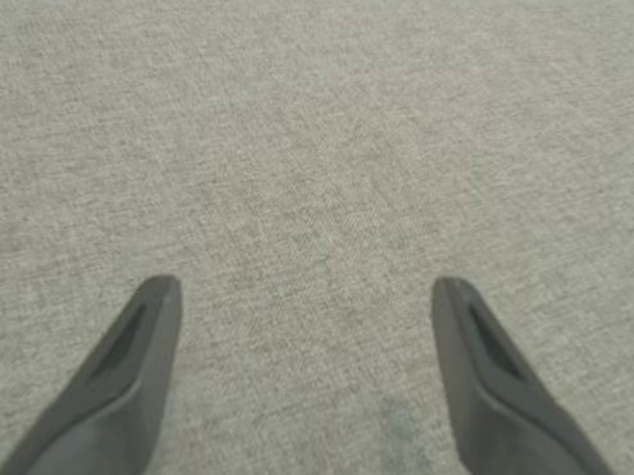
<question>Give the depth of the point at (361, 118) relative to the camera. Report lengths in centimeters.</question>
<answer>18.5 centimeters.</answer>
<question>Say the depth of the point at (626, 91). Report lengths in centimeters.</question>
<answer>22.6 centimeters.</answer>
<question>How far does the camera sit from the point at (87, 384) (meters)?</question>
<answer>0.081 meters.</answer>
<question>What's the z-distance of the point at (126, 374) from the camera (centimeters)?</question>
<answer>8.2 centimeters.</answer>
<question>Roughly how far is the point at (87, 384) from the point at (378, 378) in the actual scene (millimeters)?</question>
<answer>63 millimeters.</answer>
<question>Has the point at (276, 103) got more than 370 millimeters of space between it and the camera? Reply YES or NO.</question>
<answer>NO.</answer>
